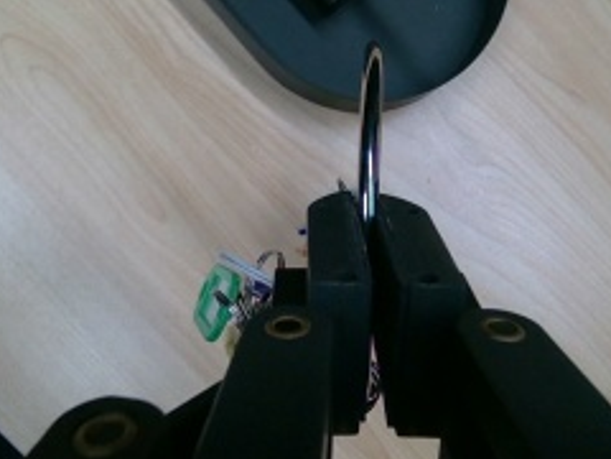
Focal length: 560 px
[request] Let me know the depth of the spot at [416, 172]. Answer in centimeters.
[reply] 32 centimeters
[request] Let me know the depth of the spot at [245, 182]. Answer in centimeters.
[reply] 30 centimeters
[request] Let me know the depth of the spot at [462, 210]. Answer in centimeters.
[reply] 32 centimeters
